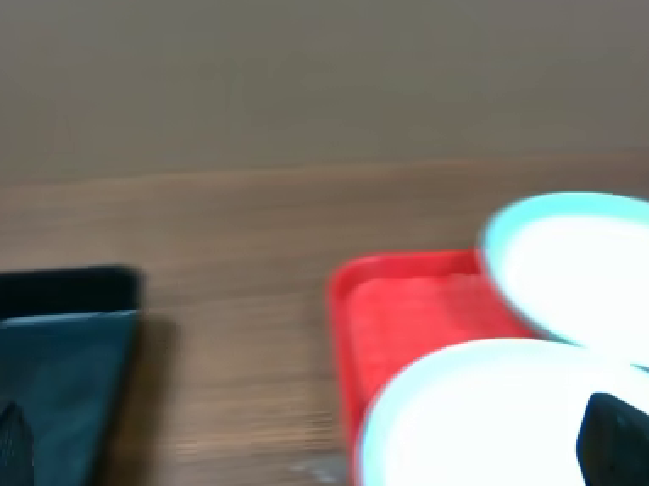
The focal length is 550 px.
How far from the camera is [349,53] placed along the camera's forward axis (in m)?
0.554

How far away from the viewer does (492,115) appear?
60.9cm

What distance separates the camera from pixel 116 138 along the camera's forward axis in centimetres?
57.1

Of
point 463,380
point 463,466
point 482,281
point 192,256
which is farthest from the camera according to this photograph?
point 192,256

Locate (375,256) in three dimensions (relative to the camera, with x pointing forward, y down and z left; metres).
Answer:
(0.421, 0.010, -0.038)

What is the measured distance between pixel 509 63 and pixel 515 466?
0.435 meters

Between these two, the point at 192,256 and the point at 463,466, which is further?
the point at 192,256

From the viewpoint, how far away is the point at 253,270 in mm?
437

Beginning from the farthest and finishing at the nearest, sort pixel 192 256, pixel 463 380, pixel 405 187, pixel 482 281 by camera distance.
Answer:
pixel 405 187
pixel 192 256
pixel 482 281
pixel 463 380

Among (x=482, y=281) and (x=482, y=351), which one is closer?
(x=482, y=351)

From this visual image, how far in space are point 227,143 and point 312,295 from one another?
0.252m

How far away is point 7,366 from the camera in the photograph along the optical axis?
0.343m

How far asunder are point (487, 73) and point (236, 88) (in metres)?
0.264

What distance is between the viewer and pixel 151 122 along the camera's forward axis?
1.863 feet

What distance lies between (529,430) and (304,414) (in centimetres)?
12.2

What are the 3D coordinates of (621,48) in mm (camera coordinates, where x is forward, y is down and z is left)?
(585, -207, -314)

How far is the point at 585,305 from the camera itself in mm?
385

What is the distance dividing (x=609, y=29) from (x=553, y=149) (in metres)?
0.137

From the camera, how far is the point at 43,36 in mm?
510

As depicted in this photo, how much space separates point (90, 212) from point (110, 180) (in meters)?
0.072

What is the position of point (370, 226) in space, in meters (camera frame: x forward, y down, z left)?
(0.497, -0.015, -0.041)

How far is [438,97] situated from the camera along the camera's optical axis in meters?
0.591

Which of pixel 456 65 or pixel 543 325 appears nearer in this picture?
pixel 543 325
